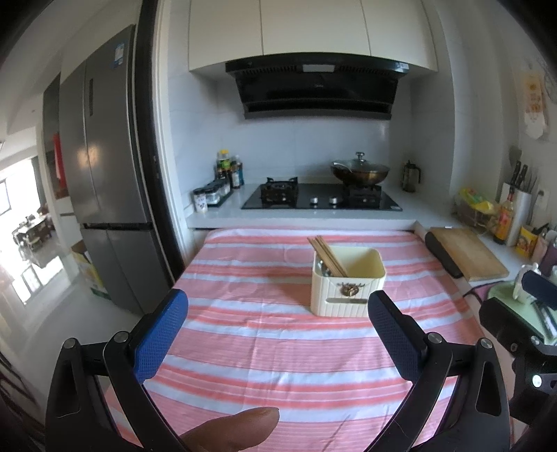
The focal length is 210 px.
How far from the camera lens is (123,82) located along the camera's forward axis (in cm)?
60.6

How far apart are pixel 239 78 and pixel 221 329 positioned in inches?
45.00

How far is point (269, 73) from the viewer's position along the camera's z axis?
2.900 feet

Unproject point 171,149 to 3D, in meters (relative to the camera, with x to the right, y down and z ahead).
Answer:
(-0.441, -0.337, 0.778)

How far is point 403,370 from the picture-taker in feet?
0.205

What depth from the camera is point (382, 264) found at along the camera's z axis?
0.445m

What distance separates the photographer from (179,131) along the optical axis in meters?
0.825

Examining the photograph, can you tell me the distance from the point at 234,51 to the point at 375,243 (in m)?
1.060

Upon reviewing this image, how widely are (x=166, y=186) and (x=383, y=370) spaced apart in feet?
3.111

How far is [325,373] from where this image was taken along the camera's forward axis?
0.339 m

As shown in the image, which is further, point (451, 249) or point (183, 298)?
point (451, 249)

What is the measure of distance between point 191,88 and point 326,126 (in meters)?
0.818

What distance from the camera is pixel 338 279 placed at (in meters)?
0.416

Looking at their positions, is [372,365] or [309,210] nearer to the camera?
[372,365]

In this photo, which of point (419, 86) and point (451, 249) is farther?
point (419, 86)

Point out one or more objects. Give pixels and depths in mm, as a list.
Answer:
- bench (244,348): 407 mm
- cream ribbed utensil holder (348,283): 414 mm

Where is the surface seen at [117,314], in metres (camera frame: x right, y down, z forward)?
(-1.316, 0.698, 1.313)

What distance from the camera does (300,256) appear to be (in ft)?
2.324
